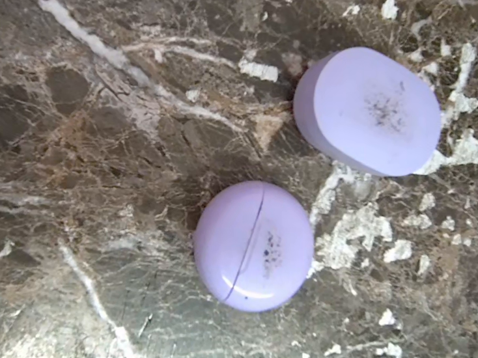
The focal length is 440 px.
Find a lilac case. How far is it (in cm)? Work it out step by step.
Location: (253, 235)
Edges: (194, 246), (313, 246)
Span in pixels = 313 - 194 = 119 px
Actual span ~ 4.8 cm
Distance = focal length * actual span / span in pixels = 440 * 4.8 / 119 = 17.7 cm
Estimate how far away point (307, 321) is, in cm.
20.0
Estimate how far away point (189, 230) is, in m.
0.19
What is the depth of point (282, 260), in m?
0.17
